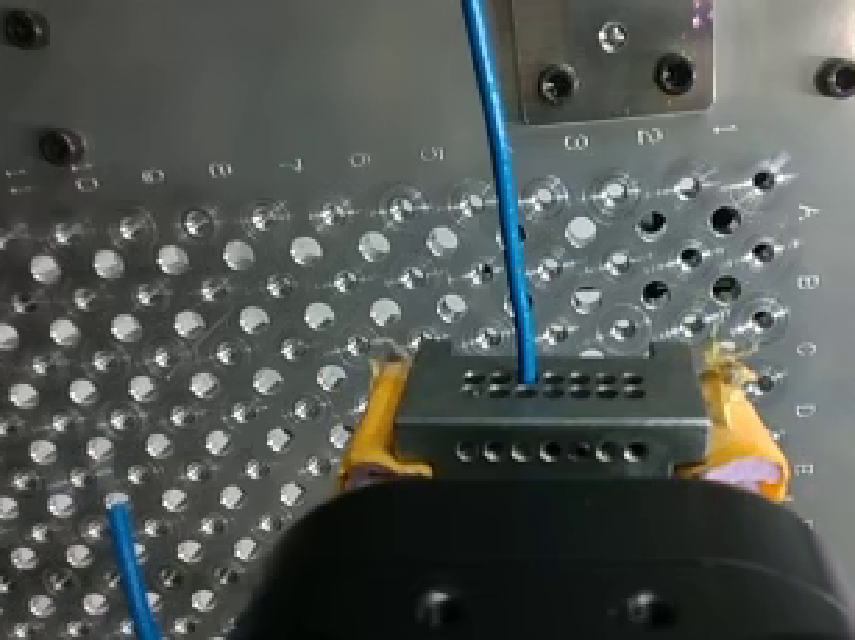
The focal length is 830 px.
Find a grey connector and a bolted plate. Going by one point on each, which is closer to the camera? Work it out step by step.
Grey connector: at (547, 418), depth: about 11.2 cm
Bolted plate: at (611, 54), depth: about 21.5 cm
Compare the depths: 11.2 < 21.5
Closer to the camera: grey connector
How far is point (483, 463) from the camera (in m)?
0.115
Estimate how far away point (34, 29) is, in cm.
22.2
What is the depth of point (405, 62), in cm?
22.3
